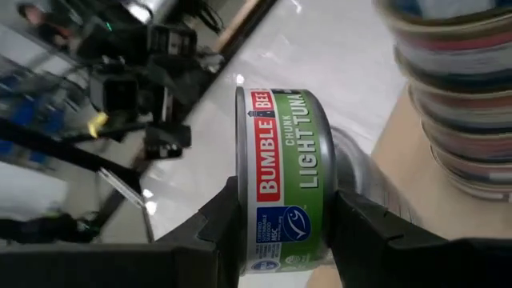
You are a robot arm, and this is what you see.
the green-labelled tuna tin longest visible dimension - 2.8 inches
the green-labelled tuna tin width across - 1.4 inches
